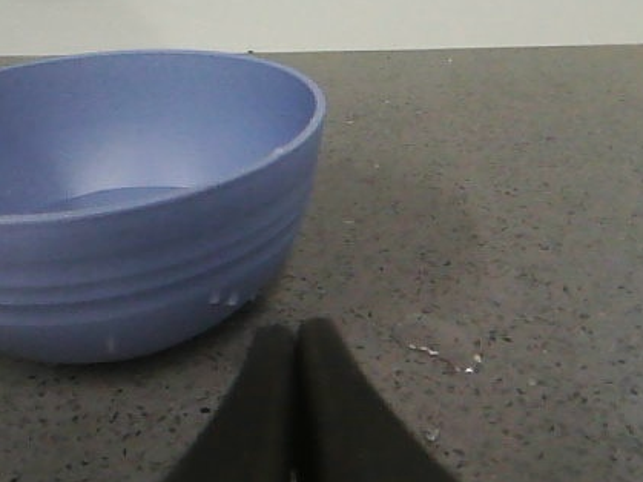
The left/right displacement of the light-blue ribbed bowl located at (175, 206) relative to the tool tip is 1.2in left.
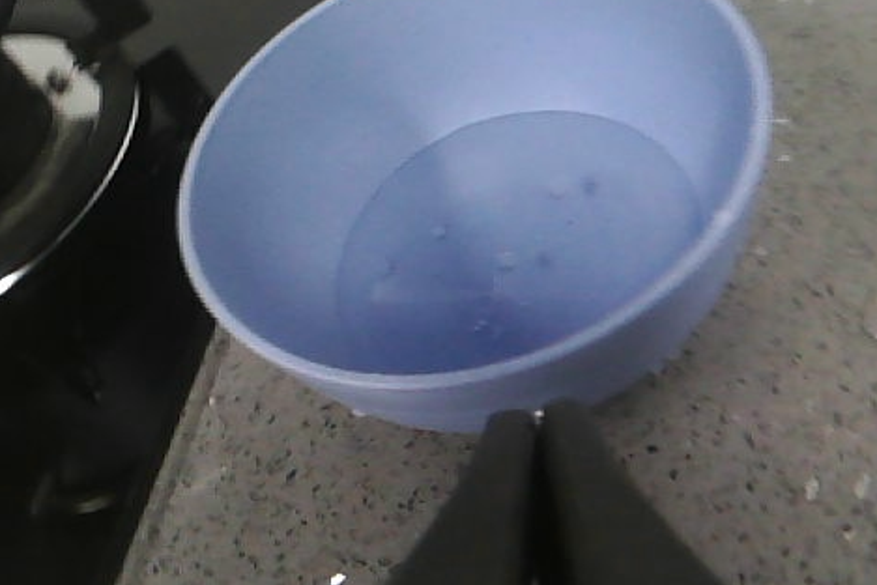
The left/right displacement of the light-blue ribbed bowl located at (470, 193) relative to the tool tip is 0.8in left.
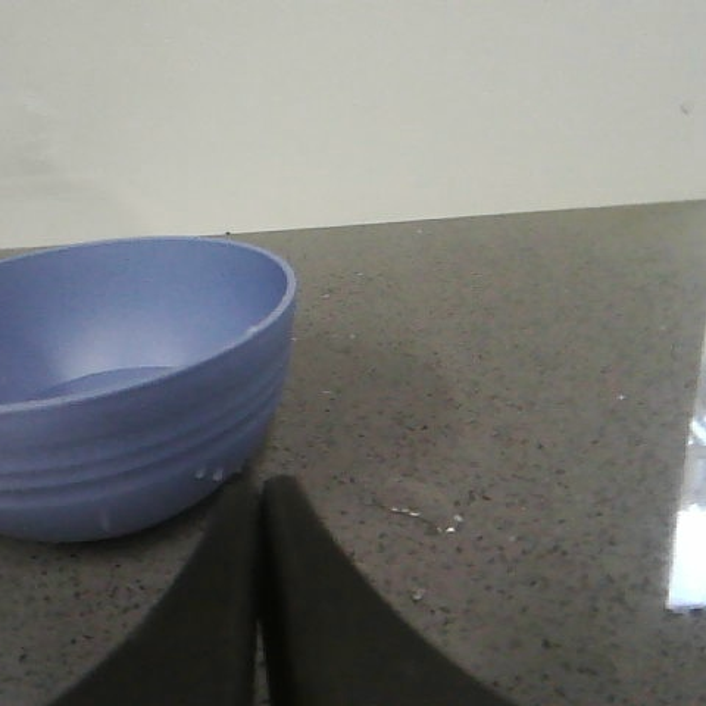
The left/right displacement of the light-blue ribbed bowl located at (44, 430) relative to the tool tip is 2.1in left.
